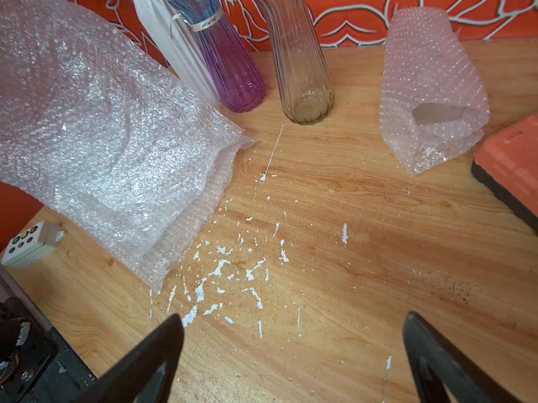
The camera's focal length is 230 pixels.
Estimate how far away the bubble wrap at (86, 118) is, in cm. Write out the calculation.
Physical span ≈ 25.0 cm
Edges: (36, 197), (134, 45)
Apparent span = √((134 - 36)² + (197 - 45)²) = 181 px
Distance from the camera = focal length × physical span / apparent span = 230 × 25.0 / 181 = 31.8 cm
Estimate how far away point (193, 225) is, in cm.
39.1
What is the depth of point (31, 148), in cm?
29.9
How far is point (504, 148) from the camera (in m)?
0.253
